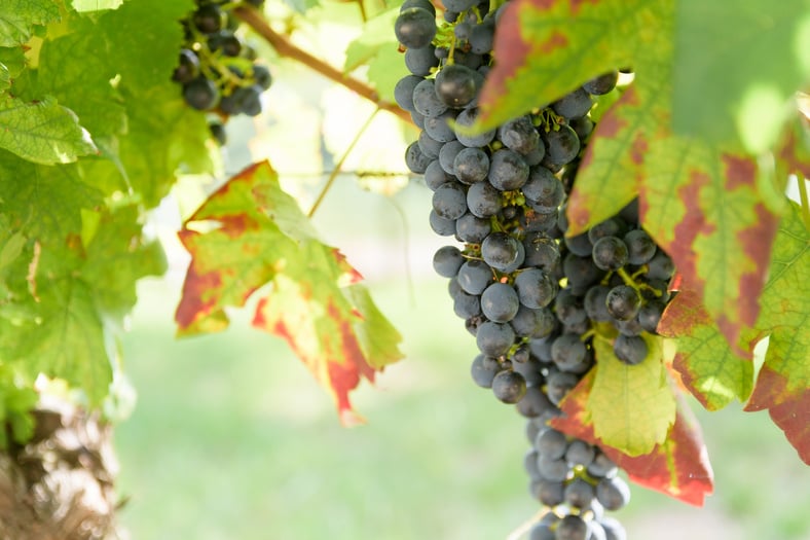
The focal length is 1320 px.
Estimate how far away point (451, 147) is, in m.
0.413
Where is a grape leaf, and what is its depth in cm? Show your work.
Pixel: (295, 279)
Endpoints: (200, 207), (373, 371)
Apparent size = √((373 − 200)² + (371 − 207)²) = 238 px
True size ≈ 9.5 cm
Depth = focal length × true size / apparent size = 1320 × 9.5 / 238 = 52.7 cm
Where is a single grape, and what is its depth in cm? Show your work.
Pixel: (457, 85)
Endpoints: (436, 92), (483, 77)
Apparent size = √((483 − 436)² + (92 − 77)²) = 49 px
True size ≈ 1.5 cm
Depth = focal length × true size / apparent size = 1320 × 1.5 / 49 = 40.4 cm
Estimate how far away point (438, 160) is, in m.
0.422
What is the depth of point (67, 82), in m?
0.465
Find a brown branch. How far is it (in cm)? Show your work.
Pixel: (314, 62)
Endpoints: (233, 10), (412, 121)
Apparent size = √((412 − 233)² + (121 − 10)²) = 211 px
True size ≈ 8.9 cm
Depth = focal length × true size / apparent size = 1320 × 8.9 / 211 = 55.7 cm
